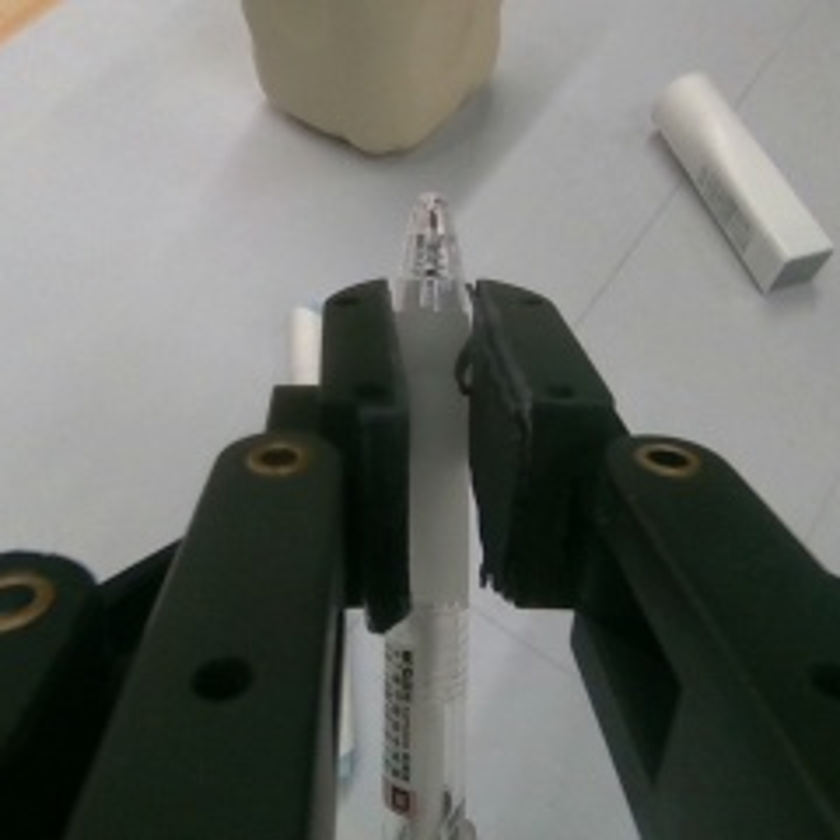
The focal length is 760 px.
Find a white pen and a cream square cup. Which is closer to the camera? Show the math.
White pen: pixel (435, 411), depth ≈ 10.3 cm
Cream square cup: pixel (372, 61), depth ≈ 25.7 cm
Comparison: 10.3 < 25.7
Closer to the camera: white pen
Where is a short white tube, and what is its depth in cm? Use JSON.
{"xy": [740, 173], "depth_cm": 26.1}
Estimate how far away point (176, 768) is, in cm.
4.9
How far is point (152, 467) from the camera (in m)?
0.241
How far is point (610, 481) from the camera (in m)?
0.078
